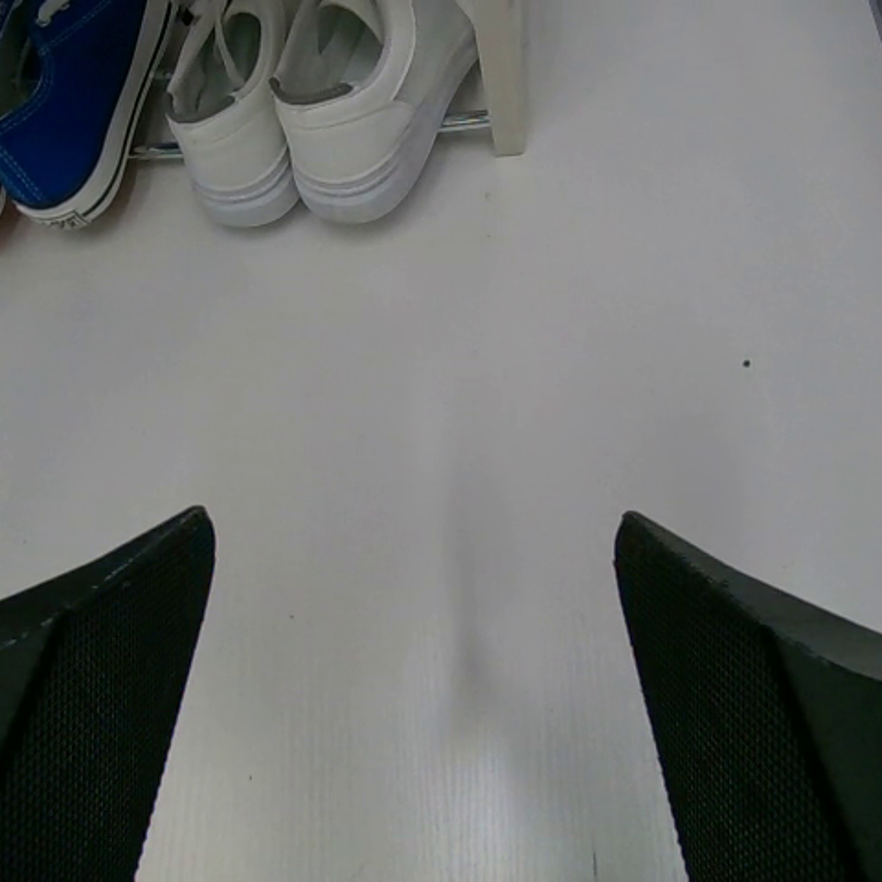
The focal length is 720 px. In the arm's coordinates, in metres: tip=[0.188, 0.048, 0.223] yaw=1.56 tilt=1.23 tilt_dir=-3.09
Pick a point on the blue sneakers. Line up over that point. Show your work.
Blue sneakers: at (17, 92)
Going straight down, the gripper lands at: (502, 628)
Error right in the picture ≈ -0.263 m
Error up in the picture ≈ 0.296 m
Picture right, in the arm's axes = (cos(yaw), sin(yaw)) = (cos(1.56), sin(1.56)) = (0.011, 1.000)
Picture up, in the arm's axes = (-sin(yaw), cos(yaw)) = (-1.000, 0.011)
Move = error right × picture right + error up × picture up = -0.263 × (0.011, 1.000) + 0.296 × (-1.000, 0.011) = (-0.299, -0.260) m
New position = tip + move = (0.188, 0.048) + (-0.299, -0.260) = (-0.111, -0.212) m
Length of the move = √((-0.299)² + (-0.260)²) = 0.396 m
Lined up already (within 0.02 m)? 0.396 ≥ 0.02, so no
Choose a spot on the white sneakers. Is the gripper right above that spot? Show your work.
White sneakers: at (320, 92)
Going straight down, the gripper lands at: (502, 628)
Error right in the picture ≈ -0.071 m
Error up in the picture ≈ 0.242 m
Picture right, in the arm's axes = (cos(yaw), sin(yaw)) = (cos(1.56), sin(1.56)) = (0.011, 1.000)
Picture up, in the arm's axes = (-sin(yaw), cos(yaw)) = (-1.000, 0.011)
Move = error right × picture right + error up × picture up = -0.071 × (0.011, 1.000) + 0.242 × (-1.000, 0.011) = (-0.243, -0.068) m
New position = tip + move = (0.188, 0.048) + (-0.243, -0.068) = (-0.055, -0.020) m
Length of the move = √((-0.243)² + (-0.068)²) = 0.252 m
Lined up (within 0.02 m)? 0.252 ≥ 0.02, so no
